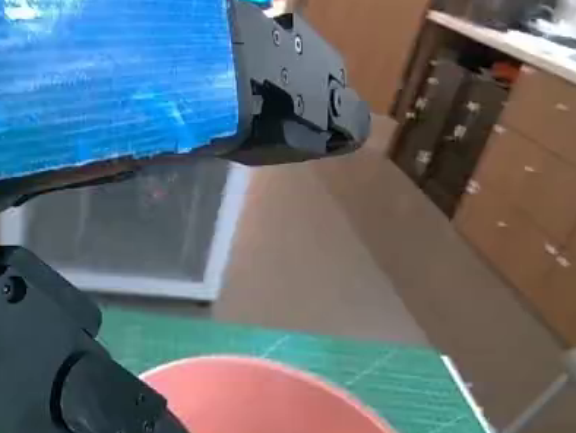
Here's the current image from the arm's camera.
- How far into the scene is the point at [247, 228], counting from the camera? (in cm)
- About 223.2 cm.
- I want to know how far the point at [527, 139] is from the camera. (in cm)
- About 243.7 cm.
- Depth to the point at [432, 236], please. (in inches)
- About 104.7 in.
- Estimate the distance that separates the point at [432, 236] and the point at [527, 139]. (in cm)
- About 56.0 cm.
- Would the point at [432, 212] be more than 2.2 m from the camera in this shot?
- Yep.
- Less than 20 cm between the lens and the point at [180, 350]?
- Nope.
